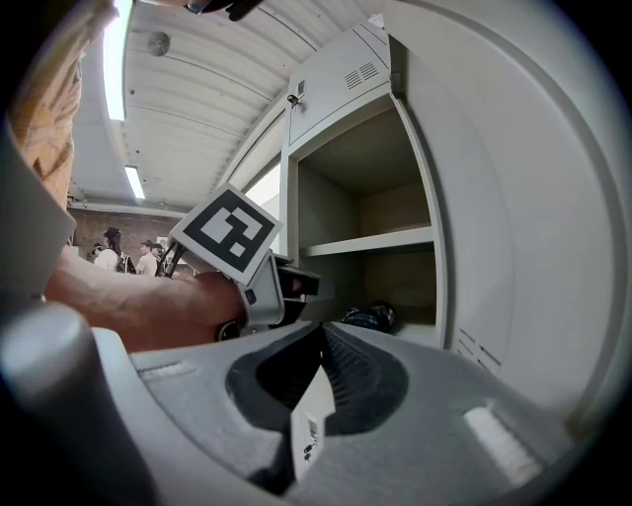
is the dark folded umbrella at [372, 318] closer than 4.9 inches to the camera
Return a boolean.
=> False
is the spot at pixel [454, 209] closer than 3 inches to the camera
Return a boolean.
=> False
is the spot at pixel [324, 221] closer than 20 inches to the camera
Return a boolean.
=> True
